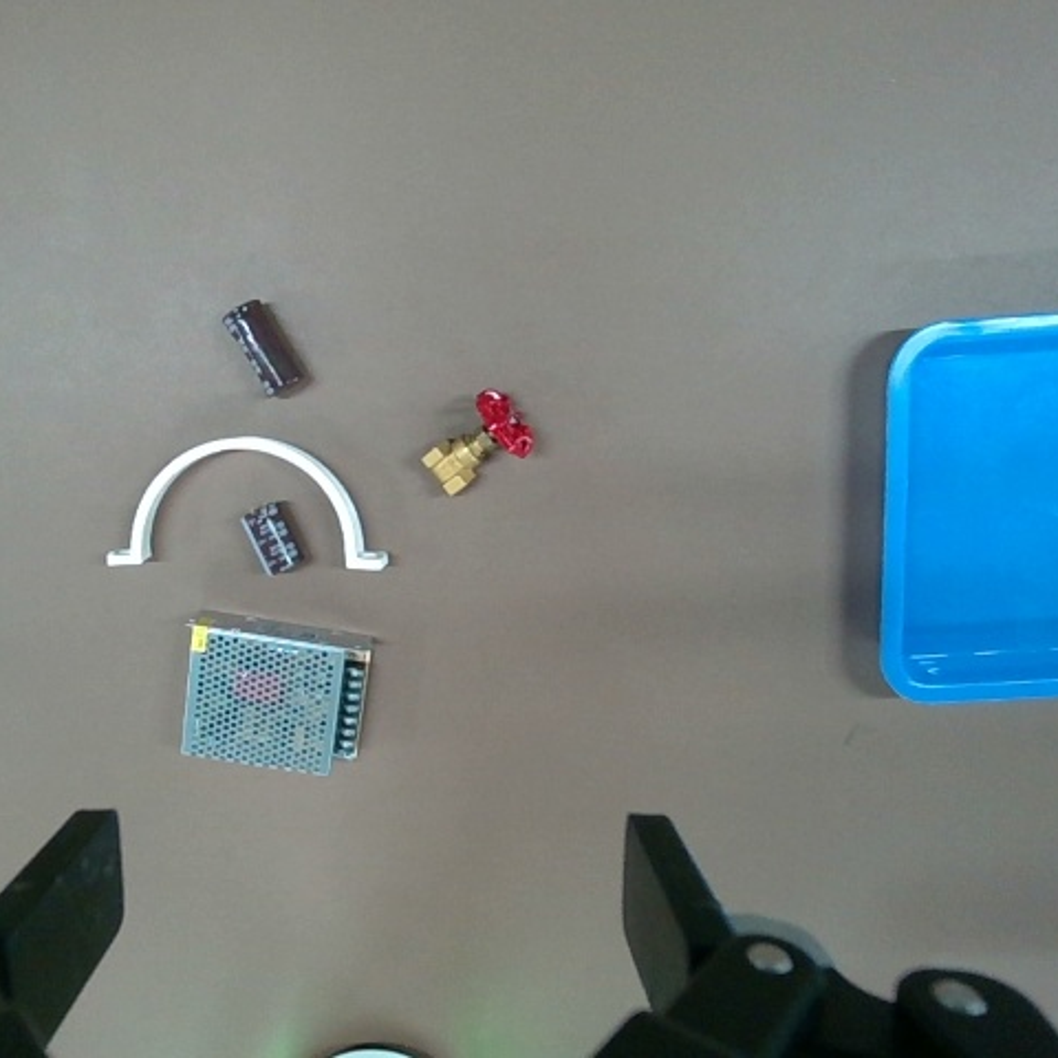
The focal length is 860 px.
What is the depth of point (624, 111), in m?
0.56
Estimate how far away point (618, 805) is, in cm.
65.5
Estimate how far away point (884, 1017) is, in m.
0.10
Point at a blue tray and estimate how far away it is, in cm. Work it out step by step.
Position in the image: (1015, 664)
Edges: (1001, 318), (1001, 699)
Span in the image = 699 - 318 = 381 px
Physical span ~ 26.3 cm
Distance = focal length * physical span / span in the image = 860 * 26.3 / 381 = 59.4 cm
